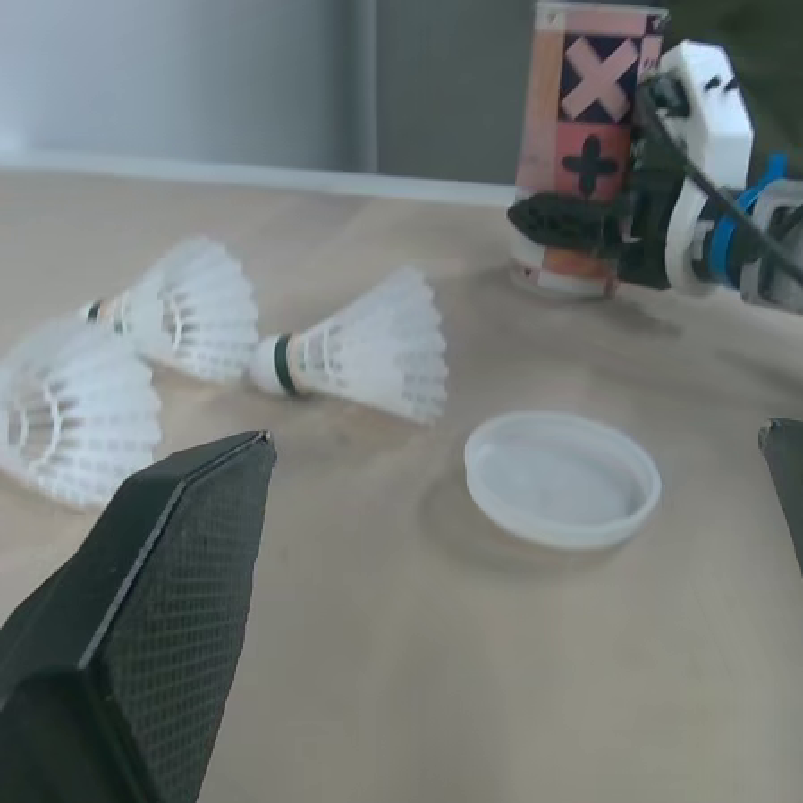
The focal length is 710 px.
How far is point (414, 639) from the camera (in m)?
0.201
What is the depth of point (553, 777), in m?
0.163
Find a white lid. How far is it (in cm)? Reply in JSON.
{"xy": [562, 481], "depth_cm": 26.5}
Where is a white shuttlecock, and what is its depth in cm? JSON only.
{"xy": [61, 419], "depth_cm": 23.2}
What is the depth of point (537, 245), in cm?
41.2
